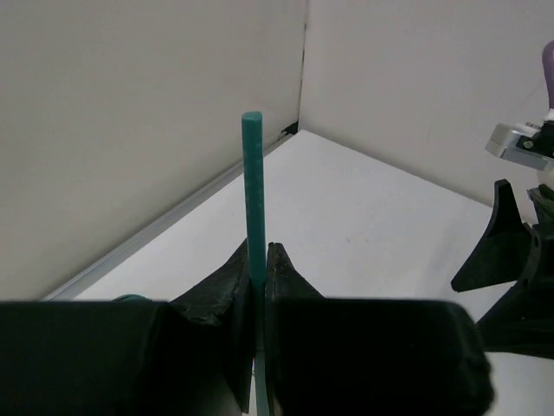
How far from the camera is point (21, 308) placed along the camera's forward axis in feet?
0.112

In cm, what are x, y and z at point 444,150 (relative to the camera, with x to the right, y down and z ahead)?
(37.6, -13.6, 75.8)

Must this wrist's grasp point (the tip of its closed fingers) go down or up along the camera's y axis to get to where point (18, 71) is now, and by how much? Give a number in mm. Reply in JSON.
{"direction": "up", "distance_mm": 181}

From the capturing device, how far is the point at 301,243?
2.159ft

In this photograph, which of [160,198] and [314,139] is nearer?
[160,198]

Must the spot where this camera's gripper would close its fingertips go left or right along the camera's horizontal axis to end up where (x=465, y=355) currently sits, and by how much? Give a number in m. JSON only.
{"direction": "right", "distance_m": 0.023}

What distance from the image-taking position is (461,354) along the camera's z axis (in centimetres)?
3.1

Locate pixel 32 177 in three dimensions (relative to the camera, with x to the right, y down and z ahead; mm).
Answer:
(-338, -47, 465)

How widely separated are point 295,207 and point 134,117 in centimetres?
35.5

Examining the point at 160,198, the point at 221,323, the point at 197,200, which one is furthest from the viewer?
the point at 197,200

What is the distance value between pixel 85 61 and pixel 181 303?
1.604 feet

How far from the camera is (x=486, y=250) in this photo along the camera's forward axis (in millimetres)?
335

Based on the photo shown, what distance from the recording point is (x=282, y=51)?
2.544 feet

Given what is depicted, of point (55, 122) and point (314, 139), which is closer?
point (55, 122)

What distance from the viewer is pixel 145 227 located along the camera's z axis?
682 millimetres

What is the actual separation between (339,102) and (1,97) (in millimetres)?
683

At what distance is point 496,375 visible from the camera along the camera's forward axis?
491 mm

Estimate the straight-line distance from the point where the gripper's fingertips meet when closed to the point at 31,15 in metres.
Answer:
0.429

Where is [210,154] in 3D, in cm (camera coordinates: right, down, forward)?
(-14.6, -12.4, 74.9)

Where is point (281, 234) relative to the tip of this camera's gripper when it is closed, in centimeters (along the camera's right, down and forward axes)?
(1.5, 2.9, 52.1)

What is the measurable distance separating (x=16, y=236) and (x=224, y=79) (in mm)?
444

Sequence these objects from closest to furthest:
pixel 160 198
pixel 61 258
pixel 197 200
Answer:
pixel 61 258 → pixel 160 198 → pixel 197 200

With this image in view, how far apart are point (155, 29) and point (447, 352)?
590 mm

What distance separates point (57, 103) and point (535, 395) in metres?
0.768

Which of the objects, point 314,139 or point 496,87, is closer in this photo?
point 496,87

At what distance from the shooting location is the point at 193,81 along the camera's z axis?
24.20 inches

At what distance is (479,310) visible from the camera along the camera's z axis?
56.6 cm
